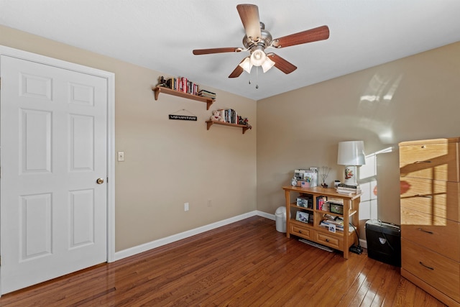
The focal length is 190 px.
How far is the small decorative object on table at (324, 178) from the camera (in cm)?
297.4
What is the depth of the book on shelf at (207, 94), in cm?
295.5
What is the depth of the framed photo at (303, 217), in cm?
283.0
